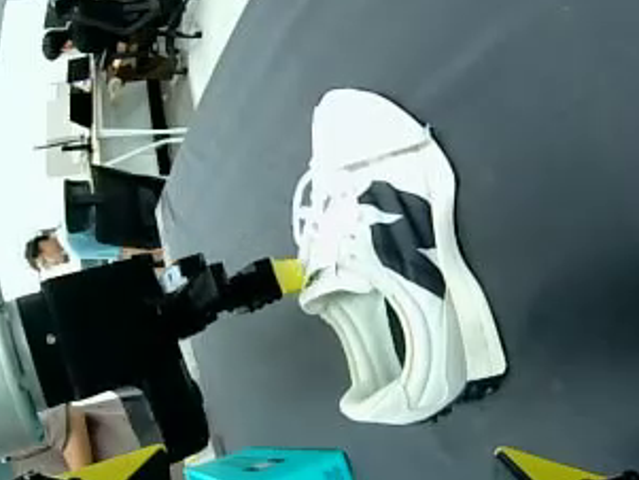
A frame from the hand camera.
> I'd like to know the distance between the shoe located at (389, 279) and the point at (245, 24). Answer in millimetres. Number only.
521
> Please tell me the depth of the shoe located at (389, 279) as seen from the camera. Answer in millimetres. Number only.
302
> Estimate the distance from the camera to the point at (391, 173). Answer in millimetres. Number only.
339
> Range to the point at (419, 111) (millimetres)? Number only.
368
